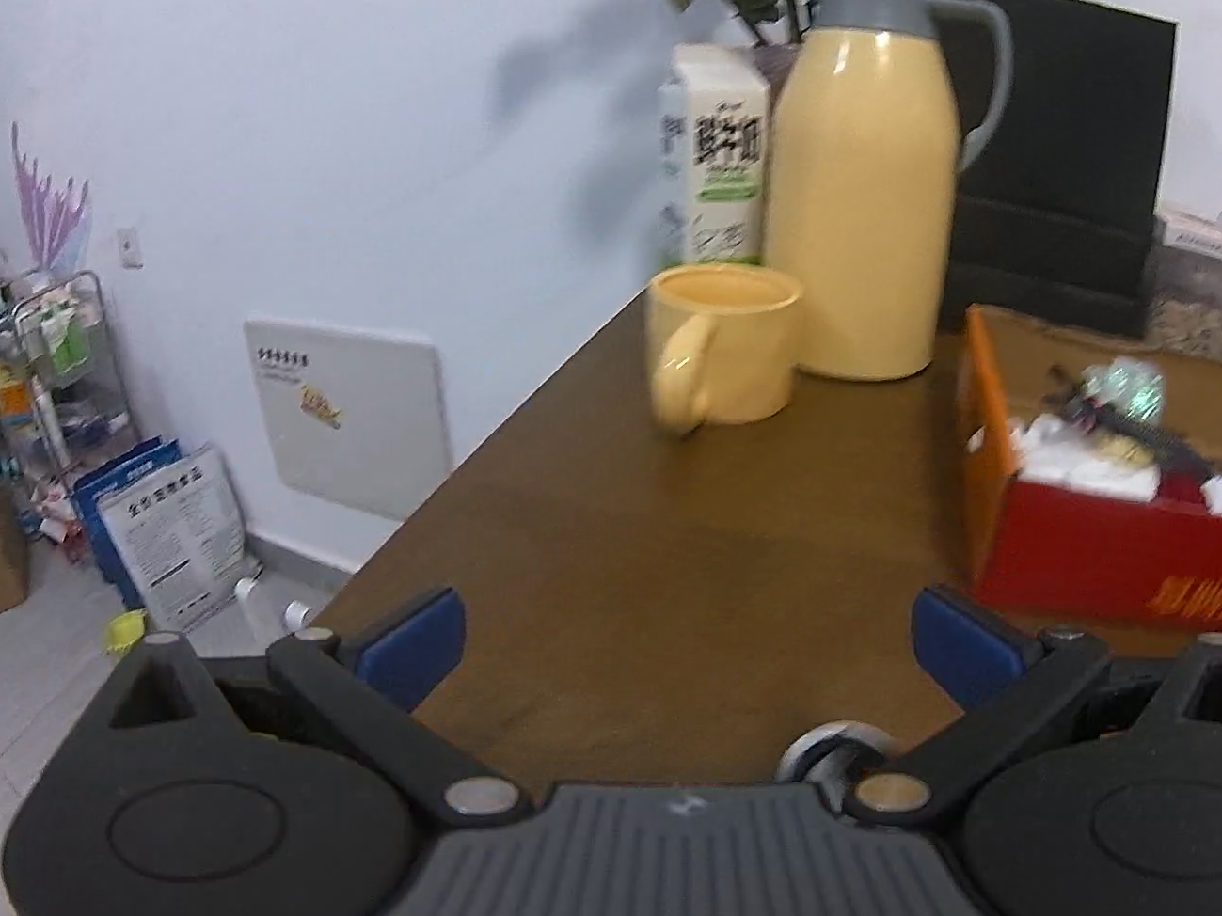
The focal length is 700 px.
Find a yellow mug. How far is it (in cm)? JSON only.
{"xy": [723, 355], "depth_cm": 42.4}
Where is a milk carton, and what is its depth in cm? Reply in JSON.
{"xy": [714, 167], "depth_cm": 56.4}
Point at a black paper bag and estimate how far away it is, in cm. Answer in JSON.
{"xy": [1062, 139], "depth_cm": 52.7}
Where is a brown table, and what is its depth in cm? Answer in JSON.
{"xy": [676, 544], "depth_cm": 34.2}
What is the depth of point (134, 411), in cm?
129.8
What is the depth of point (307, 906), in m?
0.039
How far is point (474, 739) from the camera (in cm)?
23.1
